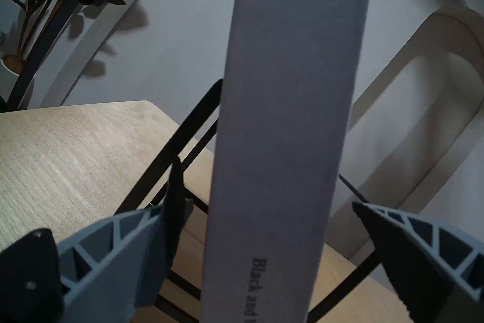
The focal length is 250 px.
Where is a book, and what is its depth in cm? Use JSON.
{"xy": [293, 92], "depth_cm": 6.8}
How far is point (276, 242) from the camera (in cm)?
7.4
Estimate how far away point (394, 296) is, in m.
0.551
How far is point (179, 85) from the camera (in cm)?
141.6
